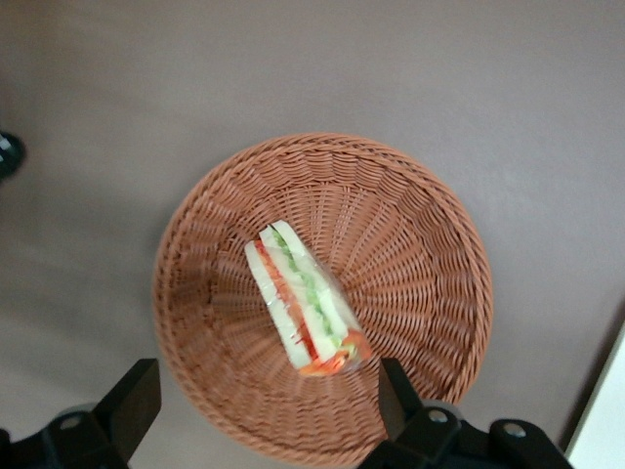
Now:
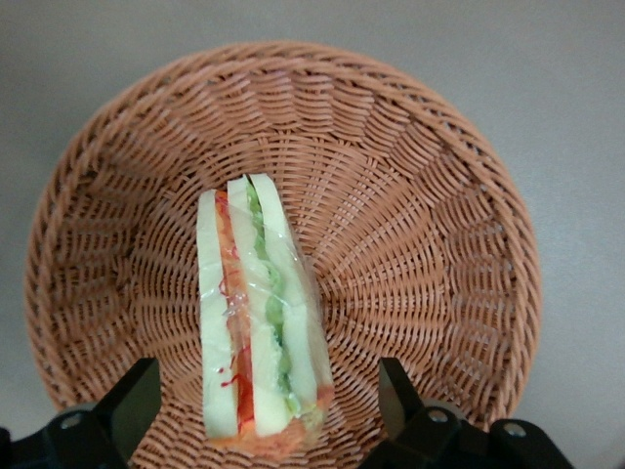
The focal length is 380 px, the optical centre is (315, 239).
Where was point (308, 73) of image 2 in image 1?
[287, 153]
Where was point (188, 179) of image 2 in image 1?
[233, 239]
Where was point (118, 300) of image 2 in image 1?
[211, 333]
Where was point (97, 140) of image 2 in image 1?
[176, 234]
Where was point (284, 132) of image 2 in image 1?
[284, 189]
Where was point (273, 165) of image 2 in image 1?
[284, 212]
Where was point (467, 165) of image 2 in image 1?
[402, 174]
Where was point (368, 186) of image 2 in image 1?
[349, 205]
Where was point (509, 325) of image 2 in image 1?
[467, 264]
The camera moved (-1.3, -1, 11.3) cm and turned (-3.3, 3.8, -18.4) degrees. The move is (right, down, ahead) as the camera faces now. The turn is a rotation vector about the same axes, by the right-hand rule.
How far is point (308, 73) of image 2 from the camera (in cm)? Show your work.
In image 1: (287, 153)
Lens distortion: small
With the camera's turn undone = (287, 153) rotated by (3.3, -3.8, 18.4) degrees = (294, 121)
Parallax in y = 121 − 73 = 48 px
Pixels from centre = 121 − 239 = -118 px
Depth = (focal length × move down − pixels from centre × move ahead) ÷ parallax = (380 × (-1) − (-118) × 11.3) ÷ 48 = (-380 − (-1333.4)) ÷ 48 = 953.4 ÷ 48 = 19.9 cm
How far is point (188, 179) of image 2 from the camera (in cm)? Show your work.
In image 1: (233, 239)
Lens distortion: small
With the camera's turn undone = (233, 239) rotated by (3.3, -3.8, 18.4) degrees = (214, 187)
Parallax in x = 214 − 188 = 26 px
Pixels from centre = 214 − 315 = -101 px
Depth = (focal length × move right − pixels from centre × move ahead) ÷ parallax = (380 × (-1.3) − (-101) × 11.3) ÷ 26 = (-494 − (-1141.3)) ÷ 26 = 647.3 ÷ 26 = 24.9 cm
